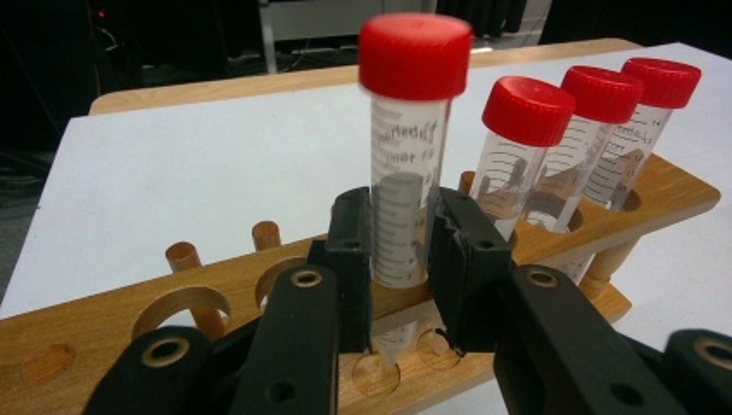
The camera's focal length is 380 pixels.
Tell me by how much the surface at (261, 154) is farther from the camera than the surface at (384, 199). Report lengths in cm.
22.0 cm
In this picture, how far from the camera is the rack located at (665, 194)? Report lengths in cm.
14.2 cm
Is the surface at (363, 147) nearer than 20 cm to the camera or not?
no
I'm trying to figure out if the surface at (157, 82) or the tube located at (410, 156) is closer to the camera. Which?
the tube located at (410, 156)
Is the surface at (7, 147) or is the surface at (612, 294) the farther one from the camera?
the surface at (7, 147)
Please estimate how far the rack located at (665, 194) lies from the surface at (7, 147). Report lengths in cm.
147.9 cm
For this image, determine the depth of the surface at (102, 23). Report lengths in cm.
154.6 cm
How far is the surface at (157, 82) away from the tube located at (410, 156)? Report lengths in cm.
200.7 cm
